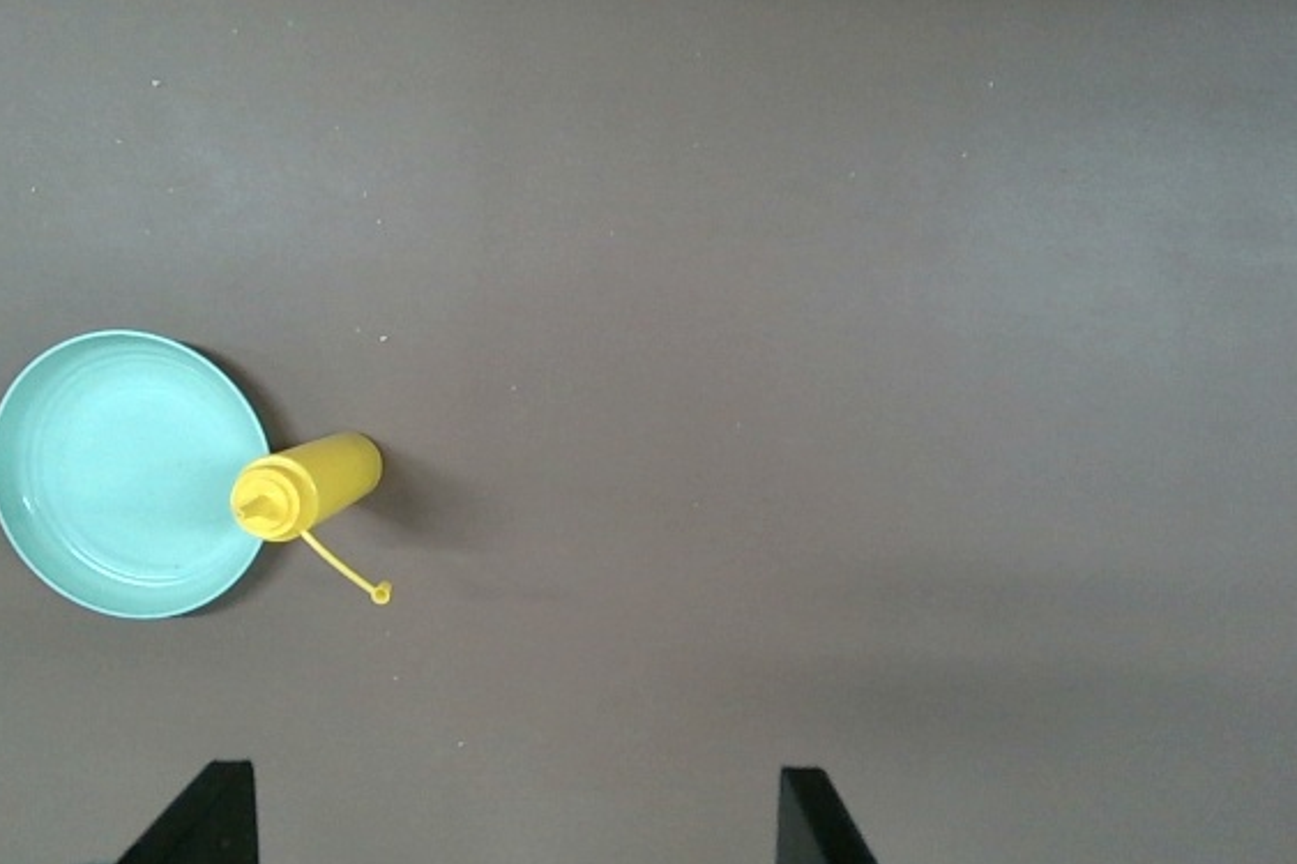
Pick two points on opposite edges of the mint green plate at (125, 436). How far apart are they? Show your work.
True span ≈ 19.6 cm
Edges: (127, 332), (127, 616)
Span in pixels = 616 - 332 = 284 px
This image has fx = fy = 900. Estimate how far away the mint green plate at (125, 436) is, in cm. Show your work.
Distance from the camera = focal length · true span / span in pixels = 900 · 19.6 / 284 = 62.1 cm
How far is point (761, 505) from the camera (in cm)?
60.8
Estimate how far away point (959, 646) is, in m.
0.617
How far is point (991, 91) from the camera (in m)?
0.565
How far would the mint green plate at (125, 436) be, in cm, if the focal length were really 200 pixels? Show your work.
Distance from the camera = focal length · true span / span in pixels = 200 · 19.6 / 284 = 13.8 cm
